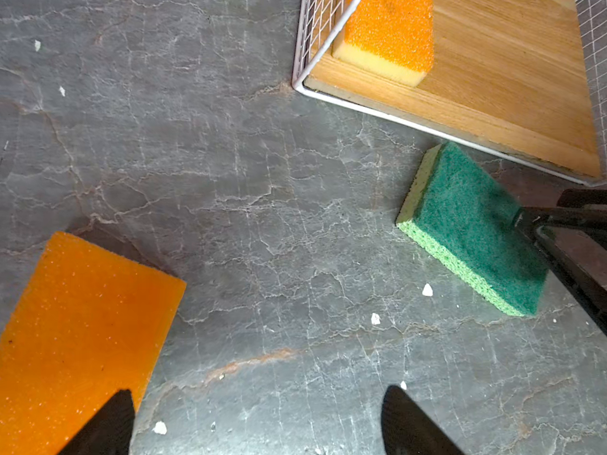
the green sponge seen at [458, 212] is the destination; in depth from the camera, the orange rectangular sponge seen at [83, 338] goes farther
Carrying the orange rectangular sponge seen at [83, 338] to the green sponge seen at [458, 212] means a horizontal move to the right in the frame.
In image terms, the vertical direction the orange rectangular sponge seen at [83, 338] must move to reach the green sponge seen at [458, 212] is up.
